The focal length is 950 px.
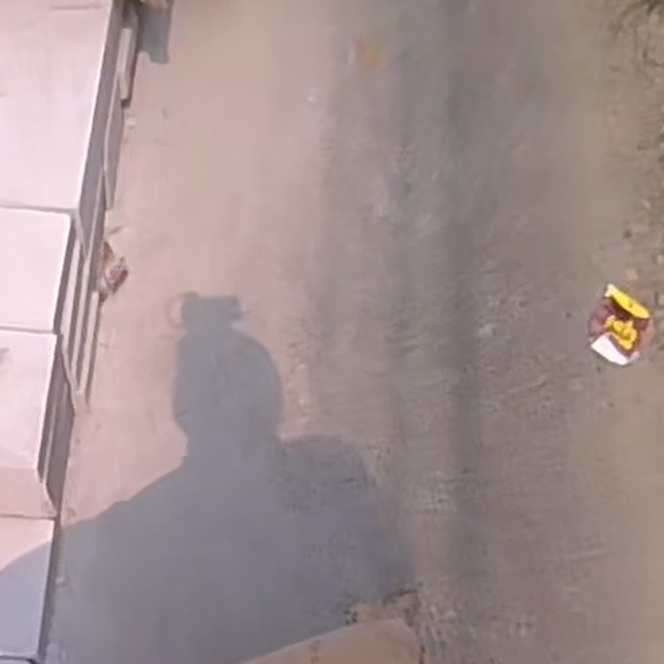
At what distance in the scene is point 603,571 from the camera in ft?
4.986

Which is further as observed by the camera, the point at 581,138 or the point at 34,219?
the point at 581,138

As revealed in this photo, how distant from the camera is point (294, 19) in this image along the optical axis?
194.6 cm

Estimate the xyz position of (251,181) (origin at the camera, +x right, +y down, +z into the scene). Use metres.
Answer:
(-0.152, -0.279, 1.754)

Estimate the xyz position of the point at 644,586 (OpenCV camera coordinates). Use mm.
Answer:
(456, 379, 1529)

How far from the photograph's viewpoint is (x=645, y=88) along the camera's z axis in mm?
1987

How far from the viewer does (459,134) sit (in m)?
1.818

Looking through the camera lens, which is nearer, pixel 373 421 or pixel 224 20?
pixel 373 421

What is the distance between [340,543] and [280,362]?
300 millimetres

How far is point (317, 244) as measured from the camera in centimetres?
170.4

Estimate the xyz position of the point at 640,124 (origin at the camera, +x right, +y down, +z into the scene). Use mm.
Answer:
(580, -400, 1940)

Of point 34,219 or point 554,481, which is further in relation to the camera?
point 554,481

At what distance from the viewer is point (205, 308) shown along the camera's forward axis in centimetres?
160.8

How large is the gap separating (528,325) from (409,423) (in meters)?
0.297

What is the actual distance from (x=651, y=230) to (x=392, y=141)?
0.489 meters

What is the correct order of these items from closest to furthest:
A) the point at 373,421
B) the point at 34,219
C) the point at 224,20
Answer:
the point at 34,219 < the point at 373,421 < the point at 224,20

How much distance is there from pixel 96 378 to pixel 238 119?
1.985ft

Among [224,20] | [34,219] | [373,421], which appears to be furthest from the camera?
[224,20]

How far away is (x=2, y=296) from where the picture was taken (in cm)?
128.4

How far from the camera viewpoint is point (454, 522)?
58.73 inches

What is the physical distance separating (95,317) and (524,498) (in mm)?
744

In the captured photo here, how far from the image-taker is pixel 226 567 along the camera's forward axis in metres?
1.441

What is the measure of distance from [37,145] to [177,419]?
0.483 metres
